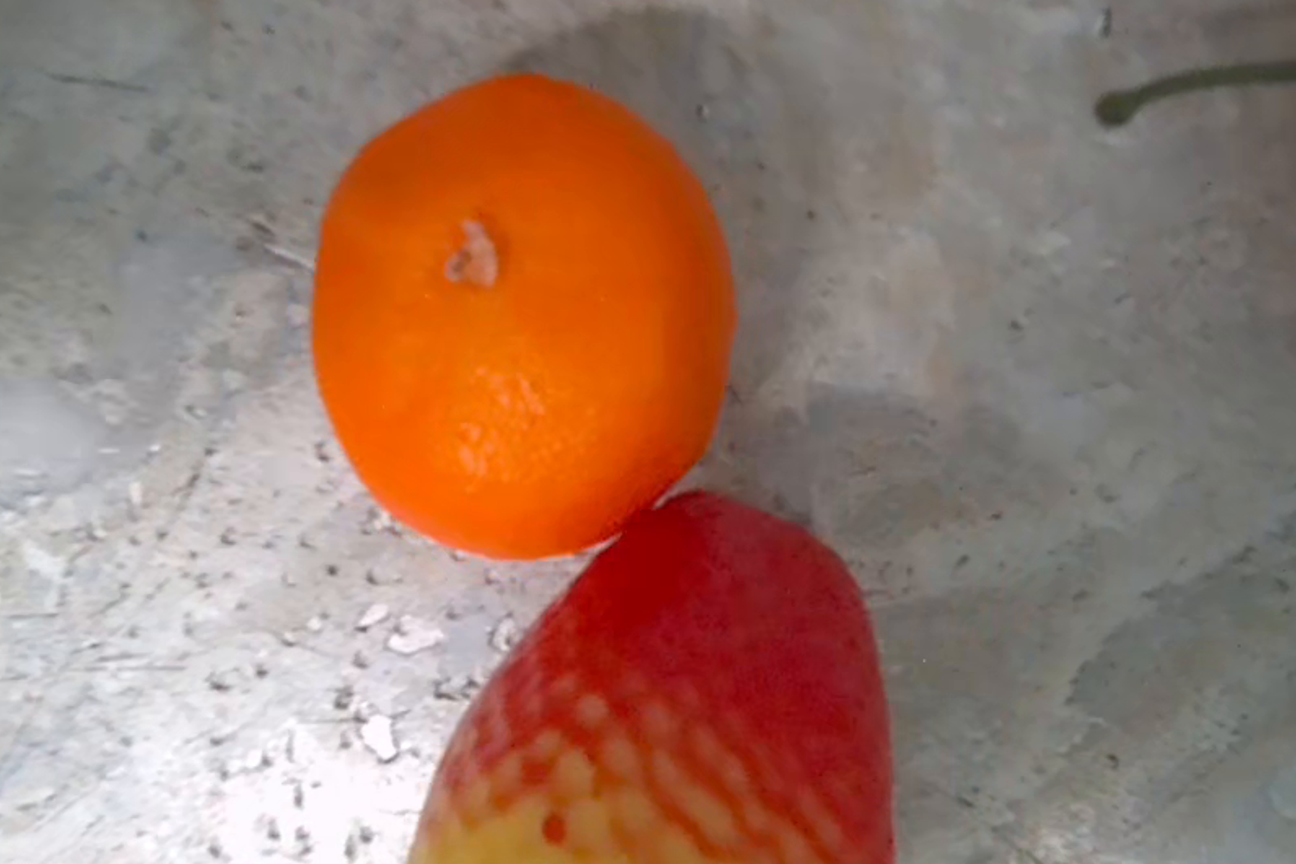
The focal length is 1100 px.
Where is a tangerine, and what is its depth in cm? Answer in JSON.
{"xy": [515, 314], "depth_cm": 10.0}
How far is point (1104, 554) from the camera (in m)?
0.122
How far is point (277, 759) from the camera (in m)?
0.140
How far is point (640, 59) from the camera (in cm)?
12.2
